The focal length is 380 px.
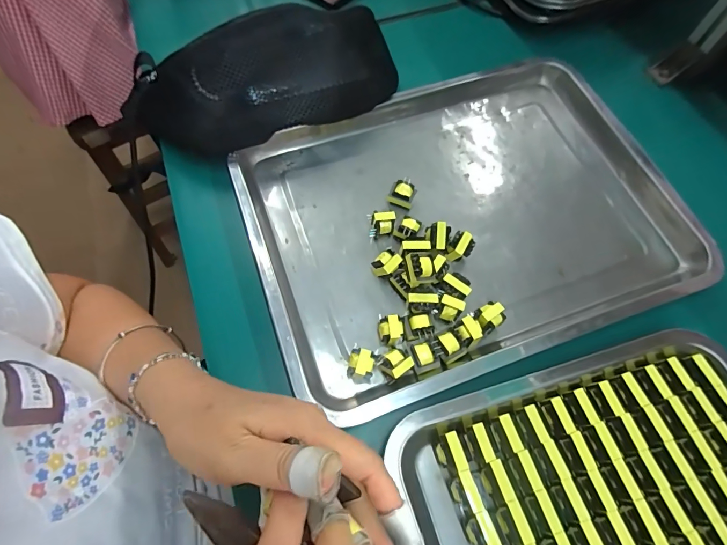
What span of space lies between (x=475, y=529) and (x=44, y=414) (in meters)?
0.261

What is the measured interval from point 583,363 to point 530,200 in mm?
173

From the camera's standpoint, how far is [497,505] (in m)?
0.250

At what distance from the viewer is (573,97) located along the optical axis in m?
0.434

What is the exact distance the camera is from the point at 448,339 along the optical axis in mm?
298

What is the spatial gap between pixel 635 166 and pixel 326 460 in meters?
0.433

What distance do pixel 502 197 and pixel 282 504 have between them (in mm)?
337

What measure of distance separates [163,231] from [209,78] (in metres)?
0.925

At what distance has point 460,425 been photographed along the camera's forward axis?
278 mm

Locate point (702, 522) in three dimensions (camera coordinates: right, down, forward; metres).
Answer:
(0.221, 0.163, 0.254)

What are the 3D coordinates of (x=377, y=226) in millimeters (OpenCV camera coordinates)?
(13, -42, 341)

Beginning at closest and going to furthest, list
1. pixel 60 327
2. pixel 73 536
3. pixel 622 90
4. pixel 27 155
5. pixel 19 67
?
pixel 73 536 → pixel 60 327 → pixel 622 90 → pixel 19 67 → pixel 27 155

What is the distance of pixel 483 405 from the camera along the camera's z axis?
278 millimetres

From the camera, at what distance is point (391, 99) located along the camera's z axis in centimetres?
40.0

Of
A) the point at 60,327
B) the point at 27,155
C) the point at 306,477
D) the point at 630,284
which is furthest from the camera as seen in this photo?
the point at 27,155

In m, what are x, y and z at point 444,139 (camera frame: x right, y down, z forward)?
(0.088, -0.145, 0.413)

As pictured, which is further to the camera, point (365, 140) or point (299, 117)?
point (365, 140)

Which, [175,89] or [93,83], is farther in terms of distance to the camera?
[93,83]

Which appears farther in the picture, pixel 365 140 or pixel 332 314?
pixel 365 140

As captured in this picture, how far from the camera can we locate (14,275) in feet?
0.837

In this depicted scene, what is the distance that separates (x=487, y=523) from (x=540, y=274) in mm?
209

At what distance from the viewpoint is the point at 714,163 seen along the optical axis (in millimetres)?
493

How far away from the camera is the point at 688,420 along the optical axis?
0.276 m
